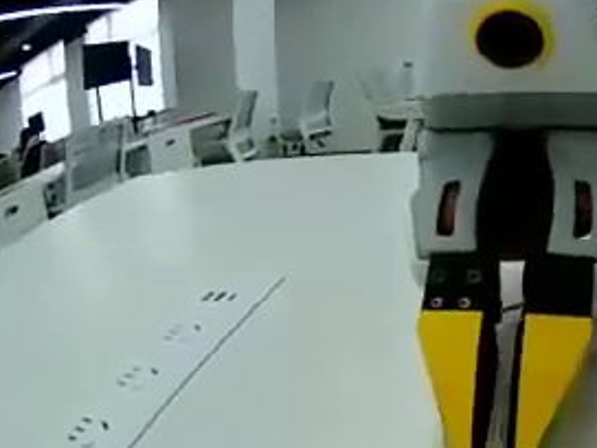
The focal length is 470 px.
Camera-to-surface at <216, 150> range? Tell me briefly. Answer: About 133.6 inches.
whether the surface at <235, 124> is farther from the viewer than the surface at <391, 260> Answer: Yes.
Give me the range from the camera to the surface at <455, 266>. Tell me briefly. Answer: I'd estimate 6.1 inches.
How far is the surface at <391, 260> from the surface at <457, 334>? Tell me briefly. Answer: Looks like 6.7 inches.
